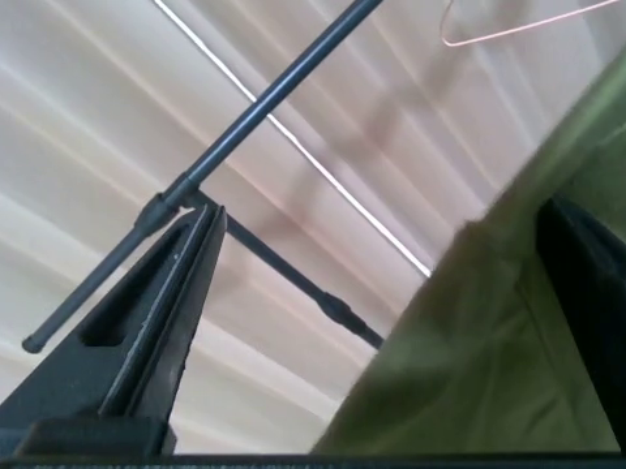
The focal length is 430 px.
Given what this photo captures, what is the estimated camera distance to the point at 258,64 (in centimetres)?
66.7

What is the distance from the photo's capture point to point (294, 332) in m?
0.901

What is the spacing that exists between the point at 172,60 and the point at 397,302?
0.648 meters

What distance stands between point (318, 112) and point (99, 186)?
0.364 m

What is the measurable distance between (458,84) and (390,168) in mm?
199

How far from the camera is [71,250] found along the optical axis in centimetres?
70.8

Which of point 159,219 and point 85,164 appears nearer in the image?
point 159,219

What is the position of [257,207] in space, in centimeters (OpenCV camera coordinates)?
(-9.9, -4.9, 77.0)

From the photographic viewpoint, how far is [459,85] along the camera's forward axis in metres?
0.764

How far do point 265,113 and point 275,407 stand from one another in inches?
30.14

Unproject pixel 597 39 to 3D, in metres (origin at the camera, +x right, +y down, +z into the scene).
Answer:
(0.559, -0.384, 0.783)

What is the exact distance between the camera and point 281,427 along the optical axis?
1.028 m

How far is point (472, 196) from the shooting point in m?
0.878

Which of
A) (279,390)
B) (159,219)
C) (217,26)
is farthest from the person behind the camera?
(279,390)

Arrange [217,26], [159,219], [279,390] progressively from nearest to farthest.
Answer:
[159,219]
[217,26]
[279,390]

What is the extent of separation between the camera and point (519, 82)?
78.9 centimetres

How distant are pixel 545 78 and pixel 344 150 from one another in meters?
0.434

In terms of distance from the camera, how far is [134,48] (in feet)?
1.990

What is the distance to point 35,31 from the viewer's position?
0.569m

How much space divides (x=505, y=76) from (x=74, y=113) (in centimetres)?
73.1

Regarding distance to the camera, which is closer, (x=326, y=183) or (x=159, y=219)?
(x=159, y=219)

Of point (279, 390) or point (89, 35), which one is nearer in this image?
point (89, 35)

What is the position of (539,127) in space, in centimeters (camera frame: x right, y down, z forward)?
(47.1, -22.5, 84.6)
